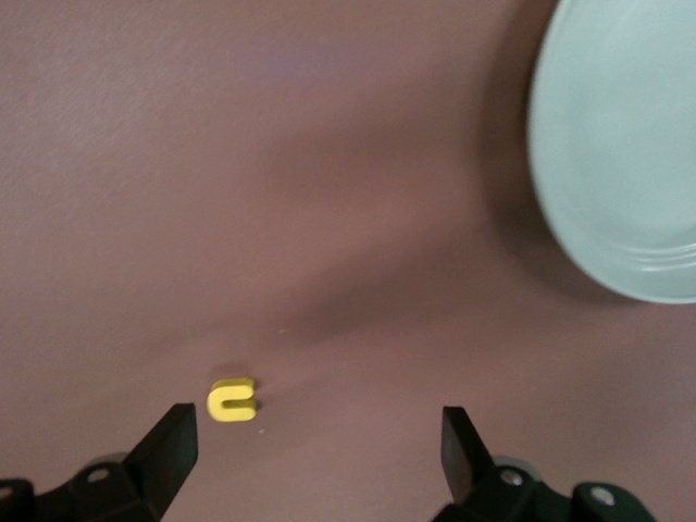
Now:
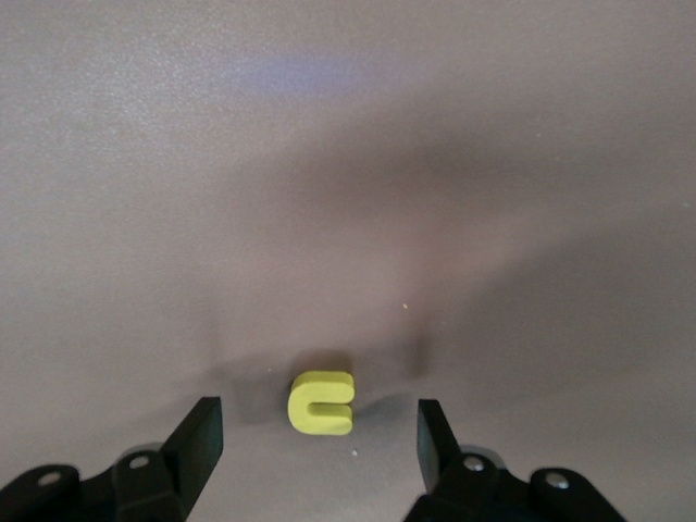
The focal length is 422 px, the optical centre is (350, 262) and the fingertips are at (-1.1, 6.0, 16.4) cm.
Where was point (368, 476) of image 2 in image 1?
[274, 444]
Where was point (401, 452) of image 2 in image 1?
[299, 427]
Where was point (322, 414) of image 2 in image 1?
[232, 407]
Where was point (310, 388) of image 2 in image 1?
[222, 391]
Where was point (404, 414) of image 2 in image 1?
[295, 401]
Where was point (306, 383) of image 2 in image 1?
[219, 387]
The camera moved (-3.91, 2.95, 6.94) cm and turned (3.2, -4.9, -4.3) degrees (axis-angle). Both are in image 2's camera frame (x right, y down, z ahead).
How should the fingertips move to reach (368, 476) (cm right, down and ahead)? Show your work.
Same point in image 1: (274, 444)
Lens distortion: small
Without the rotation = (274, 444) rotated by (-3.2, 4.9, 4.3) degrees = (295, 465)
Shift in x = 295 - 368 = -73 px
Pixels from centre = 295 - 350 = -55 px
Depth = (focal length · move right - pixels from centre · move ahead) / shift = (422 · (-3.91) - (-55) · 6.94) / (-73) = (-1650.02 - (-381.7)) / (-73) = -1268.32 / (-73) = 17.4 cm
Right of the camera = (x - centre x) · depth / focal length = (368 - 350) · 17.4 / 422 = 0.7 cm
Down from the camera = (y - centre y) · depth / focal length = (476 - 262) · 17.4 / 422 = 8.8 cm
From the fingertips = (right, down, depth) - fingertips = (0.7, 8.8, 17.4) - (-1.1, 6.0, 16.4) = (1.8, 2.8, 1.0) cm
Between the fingers? no
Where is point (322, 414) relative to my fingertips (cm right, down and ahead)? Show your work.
Same point in image 1: (232, 407)
Lens distortion: small
Without the rotation = (232, 407) rotated by (-3.2, 4.9, 4.3) degrees = (257, 422)
Shift in x = 257 - 322 = -65 px
Pixels from centre = 257 - 350 = -93 px
Depth = (focal length · move right - pixels from centre · move ahead) / shift = (422 · (-3.91) - (-93) · 6.94) / (-65) = (-1650.02 - (-645.42)) / (-65) = -1004.6 / (-65) = 15.5 cm
Right of the camera = (x - centre x) · depth / focal length = (322 - 350) · 15.5 / 422 = -1.0 cm
Down from the camera = (y - centre y) · depth / focal length = (414 - 262) · 15.5 / 422 = 5.6 cm
From the fingertips = (right, down, depth) - fingertips = (-1.0, 5.6, 15.5) - (-1.1, 6.0, 16.4) = (0.1, -0.4, -0.9) cm
Between the fingers? yes
